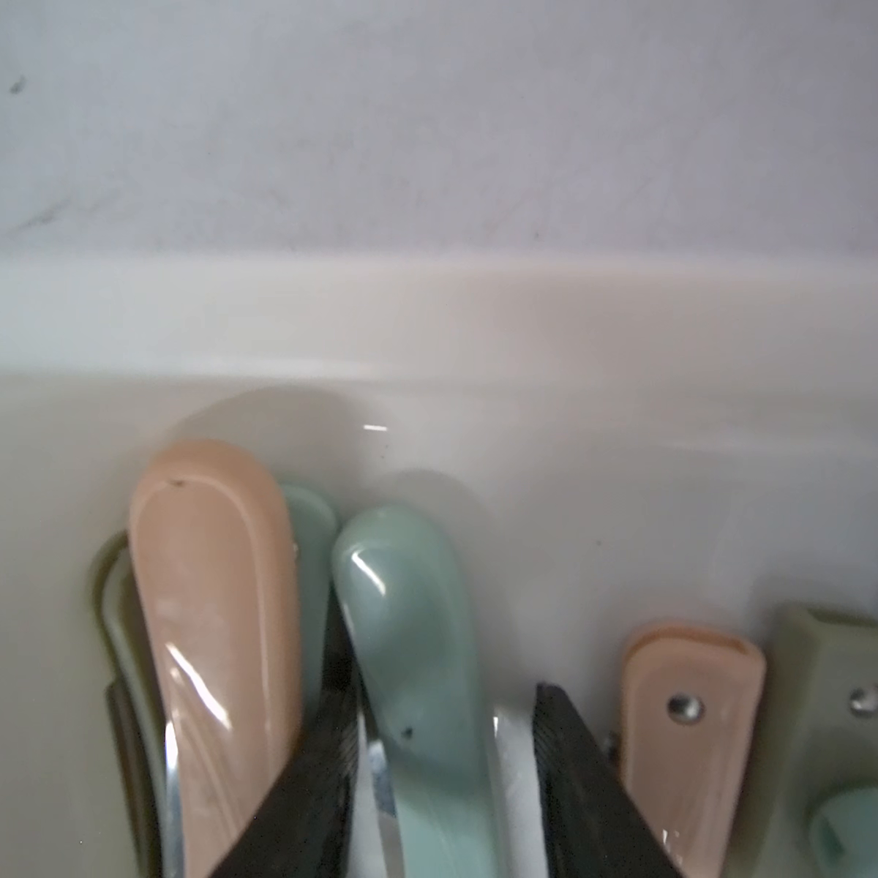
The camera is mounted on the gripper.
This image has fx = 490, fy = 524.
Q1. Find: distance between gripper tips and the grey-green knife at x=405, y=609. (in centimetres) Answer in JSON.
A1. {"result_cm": 3}

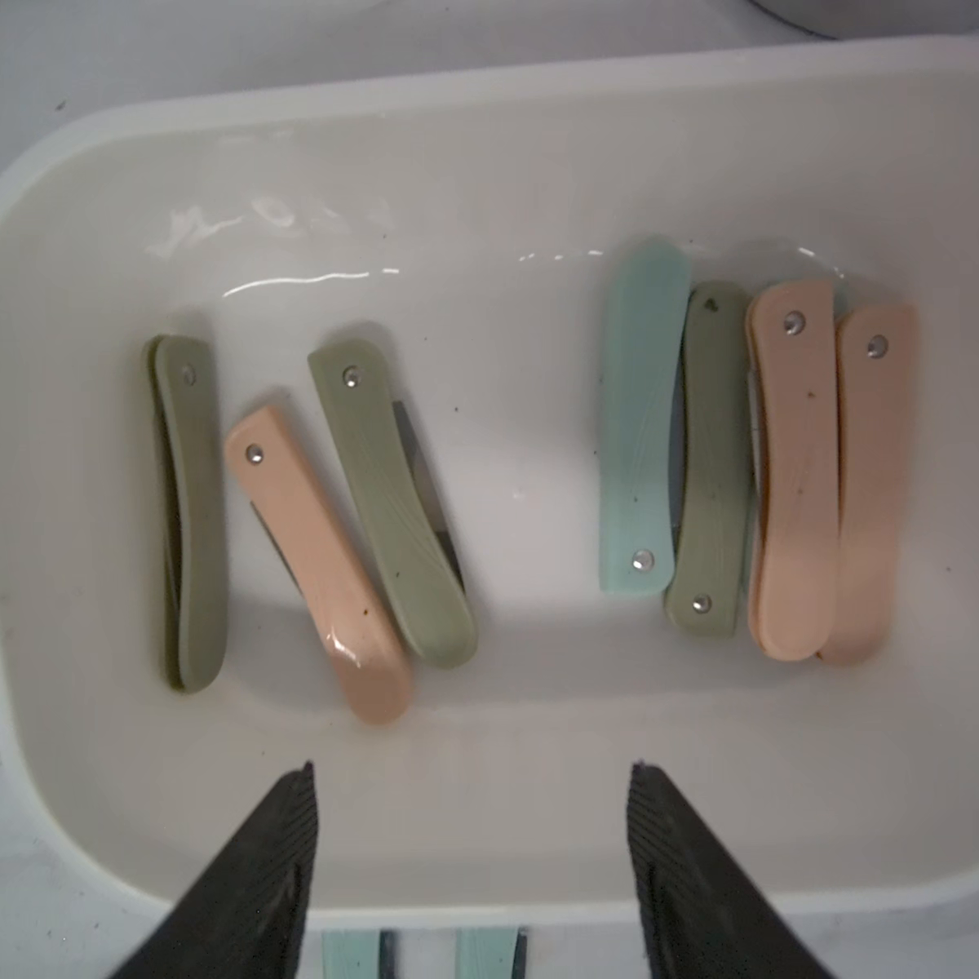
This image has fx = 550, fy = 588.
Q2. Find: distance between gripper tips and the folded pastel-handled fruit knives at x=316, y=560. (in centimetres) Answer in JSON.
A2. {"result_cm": 9}

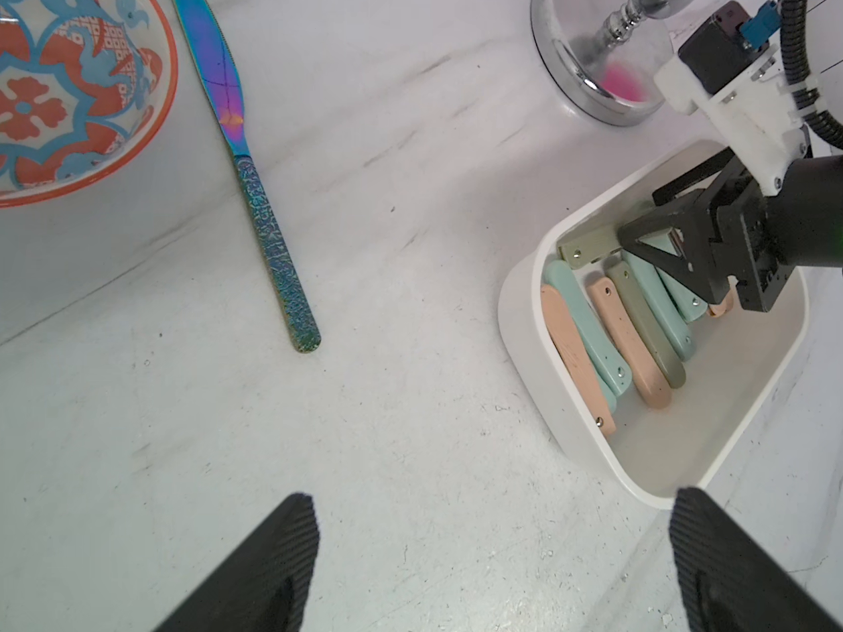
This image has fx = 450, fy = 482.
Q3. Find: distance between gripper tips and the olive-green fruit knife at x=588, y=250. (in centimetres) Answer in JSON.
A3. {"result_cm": 25}

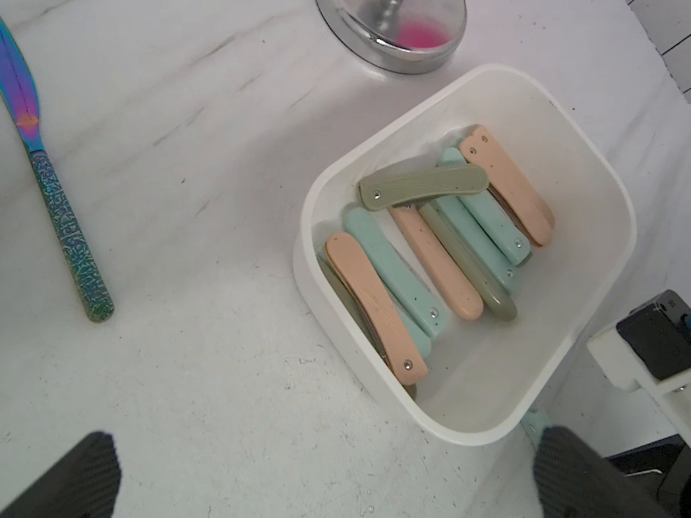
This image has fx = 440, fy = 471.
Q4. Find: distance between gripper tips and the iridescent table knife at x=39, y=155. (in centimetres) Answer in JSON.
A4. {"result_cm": 24}

